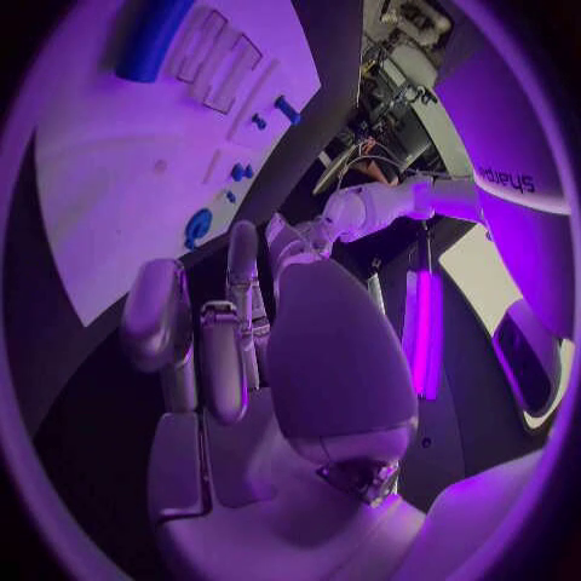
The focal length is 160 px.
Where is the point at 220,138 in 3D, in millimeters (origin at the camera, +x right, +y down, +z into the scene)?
(-88, -165, 174)

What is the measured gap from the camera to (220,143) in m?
0.181

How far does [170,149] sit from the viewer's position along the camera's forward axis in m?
0.123

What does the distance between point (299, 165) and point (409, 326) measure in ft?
1.996

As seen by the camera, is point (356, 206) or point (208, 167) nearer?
point (208, 167)

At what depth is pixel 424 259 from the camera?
46.0 cm

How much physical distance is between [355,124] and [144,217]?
2.479ft

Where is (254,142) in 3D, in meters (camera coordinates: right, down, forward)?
(-0.055, -0.209, 0.238)

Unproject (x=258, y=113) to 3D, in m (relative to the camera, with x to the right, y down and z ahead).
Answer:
(-0.040, -0.207, 0.181)

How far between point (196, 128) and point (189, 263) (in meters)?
0.323

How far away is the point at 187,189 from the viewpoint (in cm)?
19.5

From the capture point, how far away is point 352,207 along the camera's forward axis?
35.3cm

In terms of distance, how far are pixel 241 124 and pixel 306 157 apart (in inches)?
17.87

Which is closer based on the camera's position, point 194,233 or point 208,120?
point 208,120

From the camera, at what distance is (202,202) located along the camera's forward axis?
25.4cm

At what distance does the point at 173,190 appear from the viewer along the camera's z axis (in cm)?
17.3

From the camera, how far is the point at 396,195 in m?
0.365

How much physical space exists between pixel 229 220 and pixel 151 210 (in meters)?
0.277

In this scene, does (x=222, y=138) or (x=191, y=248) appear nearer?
(x=222, y=138)

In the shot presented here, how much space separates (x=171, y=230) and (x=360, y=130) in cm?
72.0

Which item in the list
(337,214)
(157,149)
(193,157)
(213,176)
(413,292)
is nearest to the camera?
(157,149)

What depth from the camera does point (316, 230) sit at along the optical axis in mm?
373

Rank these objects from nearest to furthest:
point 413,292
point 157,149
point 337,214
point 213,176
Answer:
point 157,149
point 213,176
point 337,214
point 413,292
